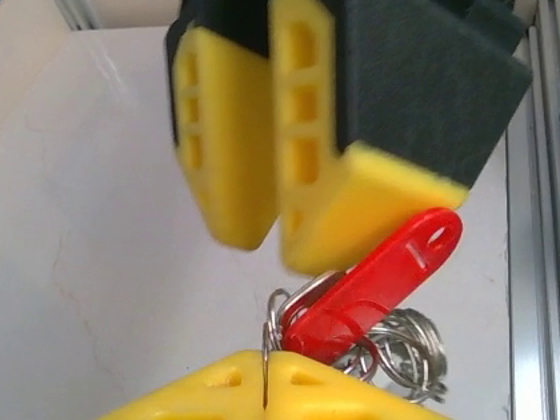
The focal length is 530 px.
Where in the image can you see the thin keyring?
(267,335)

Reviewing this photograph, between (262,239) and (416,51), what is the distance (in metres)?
0.078

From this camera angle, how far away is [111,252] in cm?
58.5

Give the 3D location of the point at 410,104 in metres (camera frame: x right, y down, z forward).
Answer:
(0.024, -0.020, 0.098)

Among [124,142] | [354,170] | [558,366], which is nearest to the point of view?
[354,170]

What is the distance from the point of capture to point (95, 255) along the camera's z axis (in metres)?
0.589

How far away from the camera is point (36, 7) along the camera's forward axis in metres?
0.823

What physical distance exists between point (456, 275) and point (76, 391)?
37.1 cm

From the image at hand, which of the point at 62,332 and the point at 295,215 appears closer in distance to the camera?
the point at 295,215

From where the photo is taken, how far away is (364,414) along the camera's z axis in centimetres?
7.3

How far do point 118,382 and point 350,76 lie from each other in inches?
18.56

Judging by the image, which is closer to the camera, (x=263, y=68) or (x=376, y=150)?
(x=376, y=150)

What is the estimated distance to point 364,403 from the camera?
0.074 meters

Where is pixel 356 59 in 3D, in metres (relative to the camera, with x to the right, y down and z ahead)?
(0.013, -0.026, 0.091)

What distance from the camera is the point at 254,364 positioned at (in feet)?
0.282

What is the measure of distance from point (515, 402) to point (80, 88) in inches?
27.60

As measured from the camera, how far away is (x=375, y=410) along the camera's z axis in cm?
7.3

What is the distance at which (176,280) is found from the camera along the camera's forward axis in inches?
21.49

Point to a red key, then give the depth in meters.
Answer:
(374, 286), 0.109 meters
